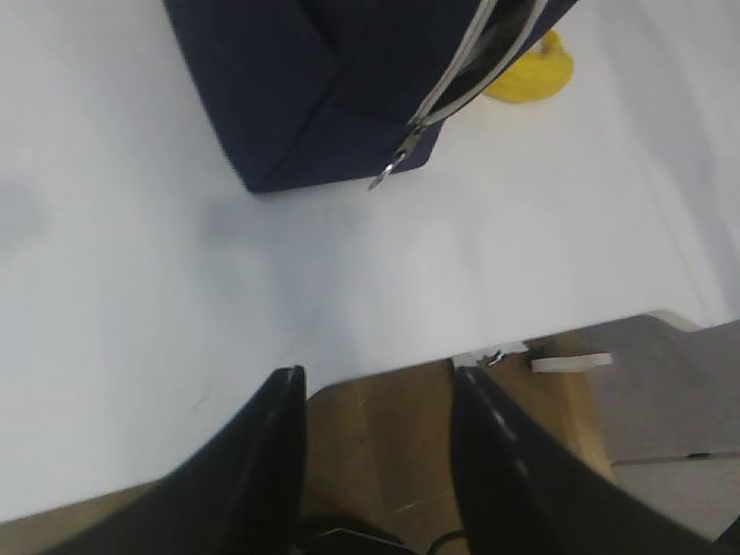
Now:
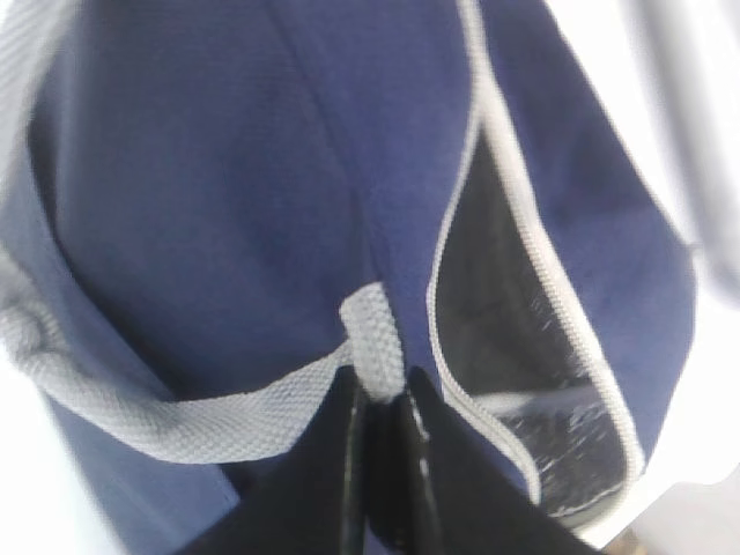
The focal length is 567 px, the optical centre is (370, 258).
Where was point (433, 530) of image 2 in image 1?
on the gripper
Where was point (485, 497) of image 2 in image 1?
on the gripper
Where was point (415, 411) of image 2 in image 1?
on the gripper
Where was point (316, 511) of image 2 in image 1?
on the gripper
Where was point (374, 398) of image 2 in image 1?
moved
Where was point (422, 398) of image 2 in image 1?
on the gripper
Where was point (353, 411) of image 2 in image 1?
on the gripper
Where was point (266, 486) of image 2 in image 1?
on the gripper
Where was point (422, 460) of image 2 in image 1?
on the gripper
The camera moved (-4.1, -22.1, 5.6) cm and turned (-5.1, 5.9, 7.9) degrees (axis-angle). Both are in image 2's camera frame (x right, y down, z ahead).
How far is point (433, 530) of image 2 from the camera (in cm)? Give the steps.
Same point in image 1: it moves with the camera, so can't triangulate
Depth ~ 6.6 cm
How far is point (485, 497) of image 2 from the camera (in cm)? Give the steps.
Same point in image 1: it moves with the camera, so can't triangulate
Depth ~ 7.2 cm
